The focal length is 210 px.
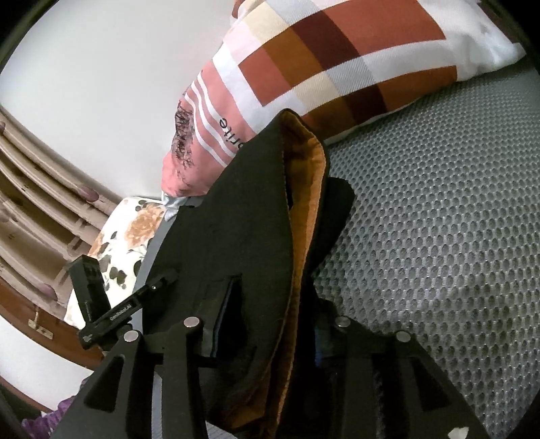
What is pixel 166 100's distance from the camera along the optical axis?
0.427 m

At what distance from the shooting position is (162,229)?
585 millimetres

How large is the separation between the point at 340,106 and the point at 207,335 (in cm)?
24.8

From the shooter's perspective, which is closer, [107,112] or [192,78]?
[192,78]

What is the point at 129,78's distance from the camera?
354 mm

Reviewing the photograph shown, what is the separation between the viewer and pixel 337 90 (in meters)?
0.185

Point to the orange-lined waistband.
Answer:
(304, 176)

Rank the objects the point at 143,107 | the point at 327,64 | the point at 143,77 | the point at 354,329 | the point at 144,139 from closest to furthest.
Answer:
1. the point at 354,329
2. the point at 327,64
3. the point at 143,77
4. the point at 143,107
5. the point at 144,139

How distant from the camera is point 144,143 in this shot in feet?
1.868

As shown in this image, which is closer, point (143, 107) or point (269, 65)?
point (269, 65)

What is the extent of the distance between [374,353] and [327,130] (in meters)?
0.239

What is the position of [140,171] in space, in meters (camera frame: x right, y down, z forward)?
(-0.516, -0.231, 0.693)

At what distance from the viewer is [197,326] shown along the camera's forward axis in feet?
0.255

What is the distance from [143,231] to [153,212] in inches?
3.52

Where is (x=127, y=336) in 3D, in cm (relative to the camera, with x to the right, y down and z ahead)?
(-6.1, 4.7, 6.6)

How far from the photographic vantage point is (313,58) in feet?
0.554

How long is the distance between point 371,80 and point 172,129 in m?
0.542

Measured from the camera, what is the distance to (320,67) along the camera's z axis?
0.171 m
